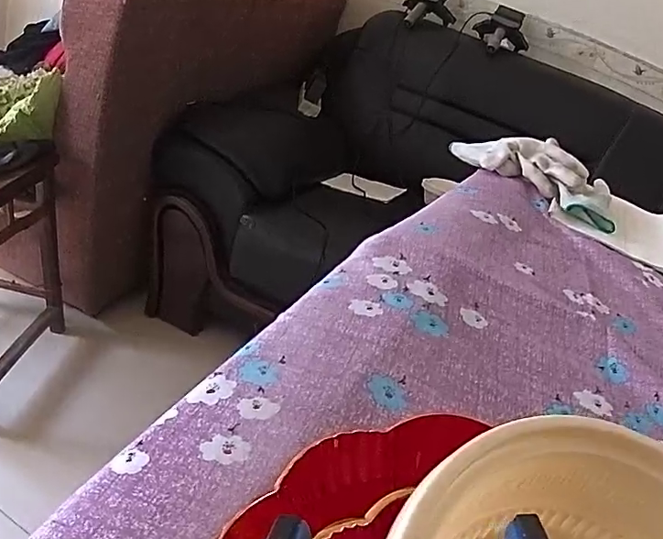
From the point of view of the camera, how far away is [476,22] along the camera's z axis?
162.7 cm

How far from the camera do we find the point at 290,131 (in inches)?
55.30

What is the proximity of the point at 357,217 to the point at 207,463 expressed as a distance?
1120 millimetres

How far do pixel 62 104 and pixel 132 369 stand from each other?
0.666 meters

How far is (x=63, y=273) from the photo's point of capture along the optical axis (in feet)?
4.518

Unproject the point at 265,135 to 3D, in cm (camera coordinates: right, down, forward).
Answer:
(-16.6, -33.1, 134.8)

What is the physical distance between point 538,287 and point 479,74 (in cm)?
126.4

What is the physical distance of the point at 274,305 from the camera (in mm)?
1304

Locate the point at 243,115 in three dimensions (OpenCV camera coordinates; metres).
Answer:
(-0.227, -0.392, 1.381)

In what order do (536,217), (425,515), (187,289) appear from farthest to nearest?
(187,289) → (536,217) → (425,515)

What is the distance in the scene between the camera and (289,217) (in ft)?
4.146

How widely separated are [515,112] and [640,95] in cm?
46.0

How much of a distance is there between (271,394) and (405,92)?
145.2cm

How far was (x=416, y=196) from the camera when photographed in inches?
59.64

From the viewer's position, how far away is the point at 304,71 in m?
1.719

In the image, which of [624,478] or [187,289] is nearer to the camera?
[624,478]

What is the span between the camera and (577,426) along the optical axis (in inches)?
6.06

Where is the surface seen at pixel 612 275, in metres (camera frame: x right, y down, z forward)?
(0.276, -0.002, 0.510)

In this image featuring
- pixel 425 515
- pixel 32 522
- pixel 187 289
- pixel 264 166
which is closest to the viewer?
pixel 425 515

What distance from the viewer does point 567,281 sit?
0.470 meters

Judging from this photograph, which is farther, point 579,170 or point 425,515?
point 579,170

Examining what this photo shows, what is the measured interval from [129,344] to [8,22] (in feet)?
7.644

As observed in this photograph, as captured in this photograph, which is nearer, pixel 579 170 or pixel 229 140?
pixel 579 170
